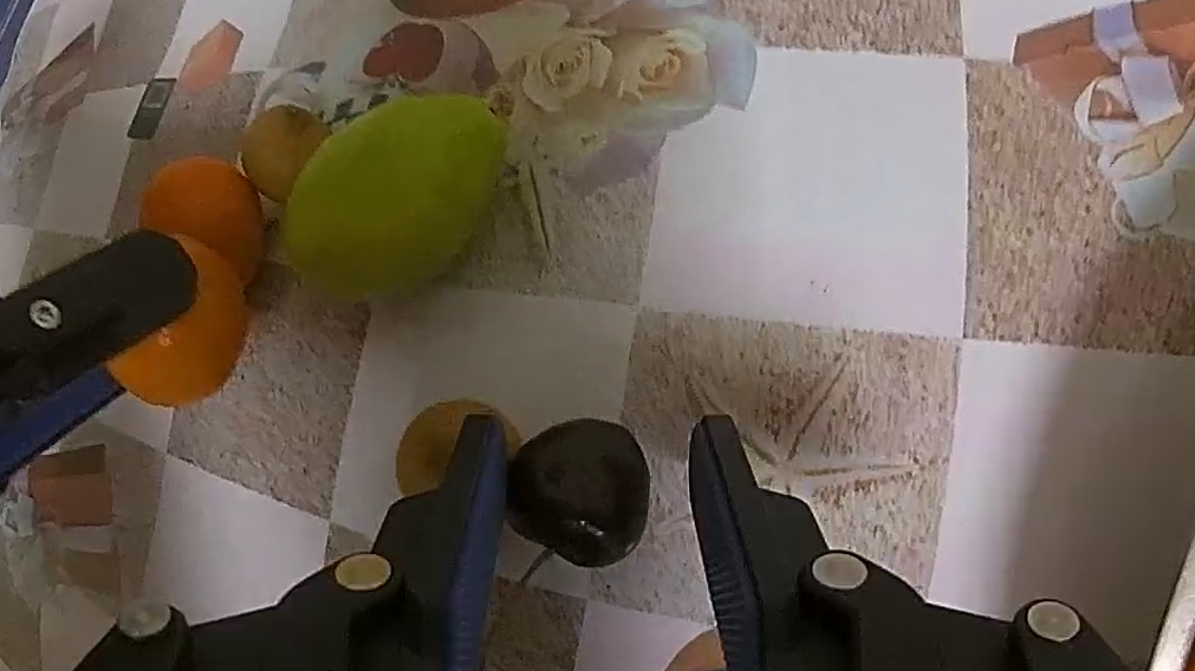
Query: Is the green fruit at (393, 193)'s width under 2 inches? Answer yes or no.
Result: yes
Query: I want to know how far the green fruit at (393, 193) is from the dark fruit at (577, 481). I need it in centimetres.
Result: 6.7
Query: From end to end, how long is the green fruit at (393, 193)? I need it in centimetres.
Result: 5.4
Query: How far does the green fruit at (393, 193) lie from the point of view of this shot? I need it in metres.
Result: 0.142
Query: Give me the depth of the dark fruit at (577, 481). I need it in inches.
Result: 4.8
